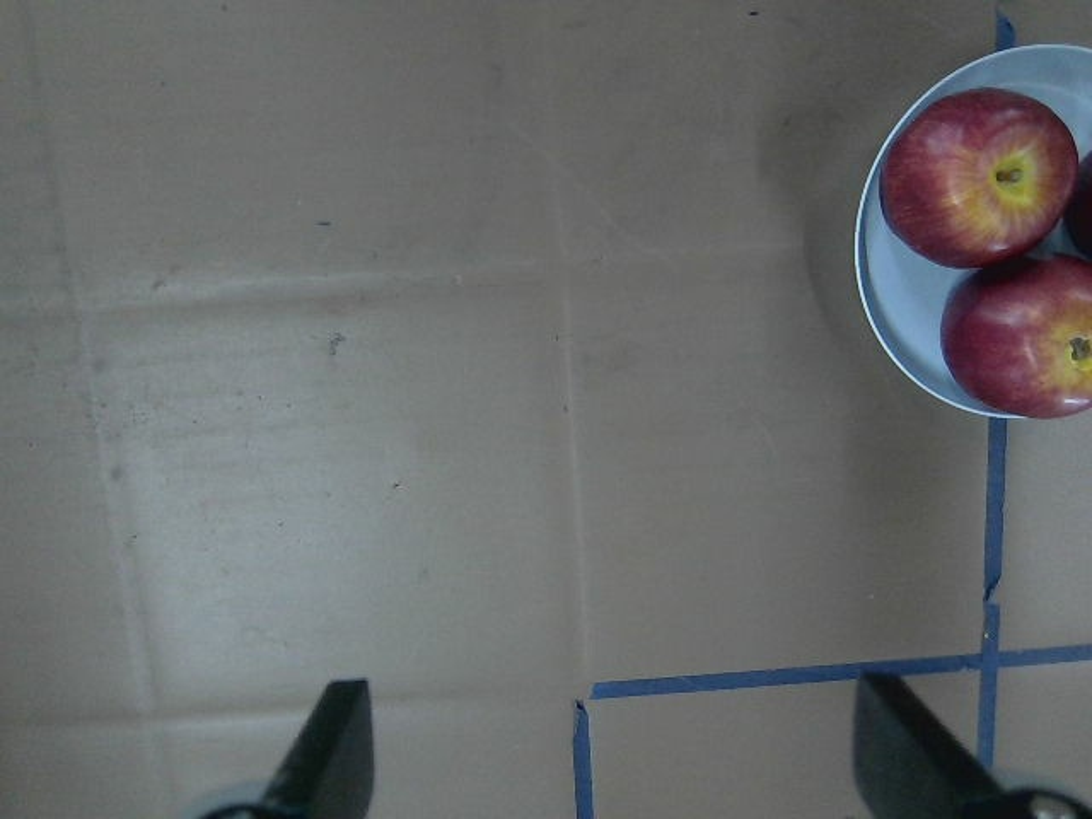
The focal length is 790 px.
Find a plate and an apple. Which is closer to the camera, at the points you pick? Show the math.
Plate: at (905, 289), depth ≈ 40.7 cm
Apple: at (980, 174), depth ≈ 33.9 cm
Depths: 33.9 < 40.7
Answer: apple
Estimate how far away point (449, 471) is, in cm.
42.8
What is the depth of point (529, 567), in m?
0.438
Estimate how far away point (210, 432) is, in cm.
42.1
